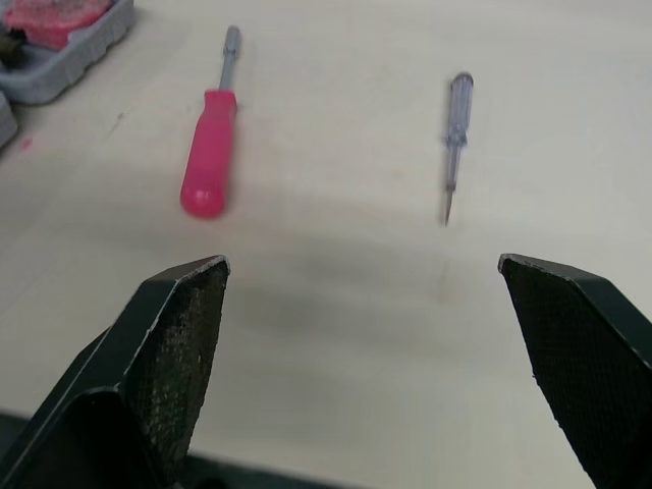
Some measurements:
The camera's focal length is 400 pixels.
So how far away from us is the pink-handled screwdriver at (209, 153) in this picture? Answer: The depth is 8.0 in.
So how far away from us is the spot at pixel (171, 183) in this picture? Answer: The depth is 8.2 in.
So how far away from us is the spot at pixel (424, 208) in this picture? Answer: The depth is 8.5 in.
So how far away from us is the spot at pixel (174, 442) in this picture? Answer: The depth is 2.7 in.
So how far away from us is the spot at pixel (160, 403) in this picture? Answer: The depth is 2.5 in.
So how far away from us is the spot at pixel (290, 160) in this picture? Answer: The depth is 8.9 in.
